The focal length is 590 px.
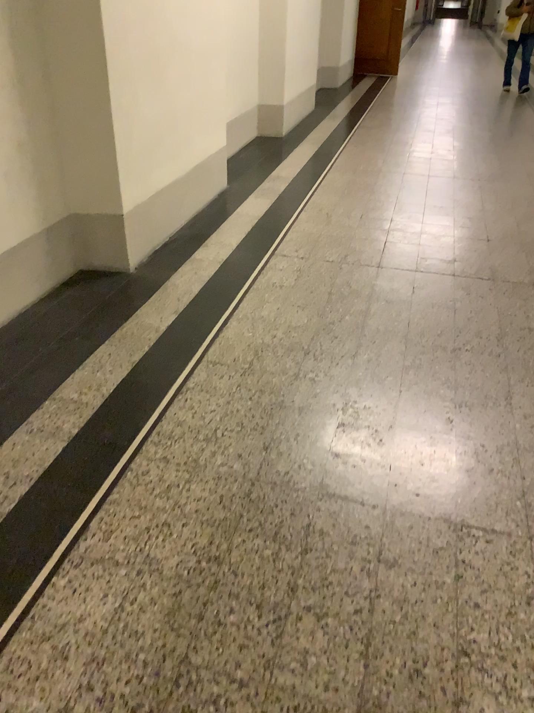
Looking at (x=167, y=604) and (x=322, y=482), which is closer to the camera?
(x=167, y=604)

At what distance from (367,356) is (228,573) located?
3.95ft

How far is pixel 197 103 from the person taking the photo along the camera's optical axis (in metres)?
3.83

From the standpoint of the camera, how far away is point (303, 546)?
1.62 metres

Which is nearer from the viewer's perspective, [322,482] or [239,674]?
[239,674]

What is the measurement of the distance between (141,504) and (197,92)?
2.95 meters

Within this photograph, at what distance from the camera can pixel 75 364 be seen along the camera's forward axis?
2355mm

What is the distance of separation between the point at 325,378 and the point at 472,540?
33.7 inches

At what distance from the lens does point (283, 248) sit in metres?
3.48

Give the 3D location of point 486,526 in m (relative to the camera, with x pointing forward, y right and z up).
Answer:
(1.70, 0.64, -0.51)

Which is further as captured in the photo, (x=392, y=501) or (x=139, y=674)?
(x=392, y=501)

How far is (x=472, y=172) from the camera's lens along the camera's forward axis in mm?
4984

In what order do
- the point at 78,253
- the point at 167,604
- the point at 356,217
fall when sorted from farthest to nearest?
the point at 356,217 → the point at 78,253 → the point at 167,604

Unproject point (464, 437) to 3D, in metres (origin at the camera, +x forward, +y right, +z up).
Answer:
(2.05, 0.69, -0.31)

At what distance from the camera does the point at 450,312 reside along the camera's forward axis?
112 inches

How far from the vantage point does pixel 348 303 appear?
288 cm

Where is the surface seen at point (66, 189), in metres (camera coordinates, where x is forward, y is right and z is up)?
(2.90, -0.98, 0.78)

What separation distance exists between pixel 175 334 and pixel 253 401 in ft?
1.93

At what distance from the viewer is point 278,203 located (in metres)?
4.18

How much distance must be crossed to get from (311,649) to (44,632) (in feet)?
2.05

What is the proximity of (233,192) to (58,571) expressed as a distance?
3.36 m

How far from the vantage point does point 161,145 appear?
10.8 ft

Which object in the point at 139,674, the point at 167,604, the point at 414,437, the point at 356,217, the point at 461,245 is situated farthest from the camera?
the point at 356,217
